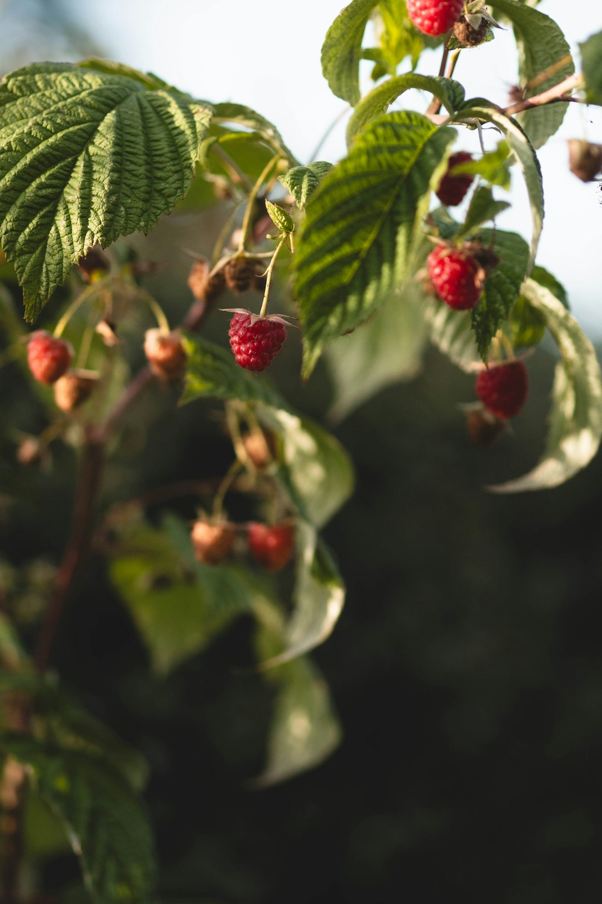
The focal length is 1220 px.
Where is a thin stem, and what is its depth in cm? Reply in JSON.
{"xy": [253, 200], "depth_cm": 38.4}
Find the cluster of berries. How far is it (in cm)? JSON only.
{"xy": [257, 542], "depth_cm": 50.7}
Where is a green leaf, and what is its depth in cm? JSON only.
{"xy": [365, 225], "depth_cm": 29.5}
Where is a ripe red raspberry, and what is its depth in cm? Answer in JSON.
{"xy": [456, 276], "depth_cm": 33.2}
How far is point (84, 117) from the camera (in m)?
0.346
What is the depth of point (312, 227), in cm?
29.1
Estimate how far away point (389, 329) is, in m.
0.638
